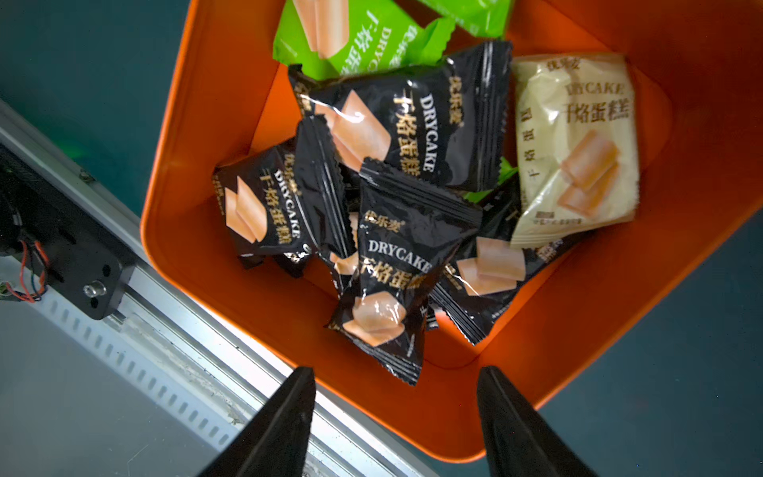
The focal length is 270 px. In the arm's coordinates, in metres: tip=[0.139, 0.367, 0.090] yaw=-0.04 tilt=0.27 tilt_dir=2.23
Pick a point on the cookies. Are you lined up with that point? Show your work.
Cookies: at (413, 256)
Going straight down, the gripper lands at: (396, 333)
Offset right in the image ≈ 0.008 m
Offset up in the image ≈ 0.036 m
Image right, in the arm's axes = (cos(yaw), sin(yaw)) = (cos(-0.04), sin(-0.04)) = (0.999, -0.040)
Image up, in the arm's axes = (-sin(yaw), cos(yaw)) = (0.040, 0.999)
Move = offset right * image right + offset up * image up = 0.008 * (0.999, -0.040) + 0.036 * (0.040, 0.999) = (0.009, 0.036) m
Goal = tip + move = (0.139, 0.367) + (0.009, 0.036) = (0.148, 0.403) m
Distance to move = sqrt(0.009^2 + 0.036^2) = 0.037 m
Lined up (within 0.02 m)? 0.037 >= 0.02, so no
